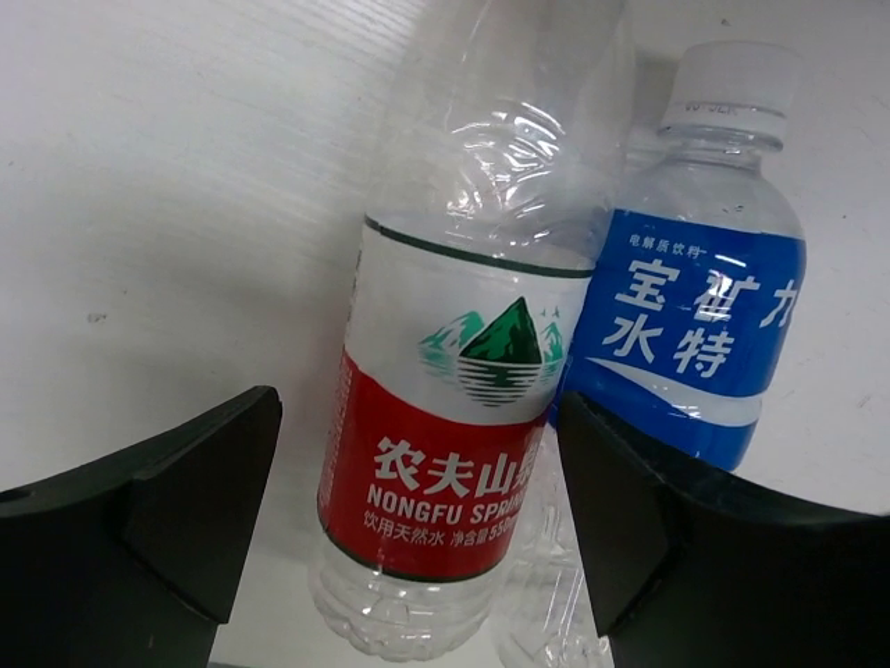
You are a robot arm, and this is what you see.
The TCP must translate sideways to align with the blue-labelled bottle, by 7 centimetres to the right.
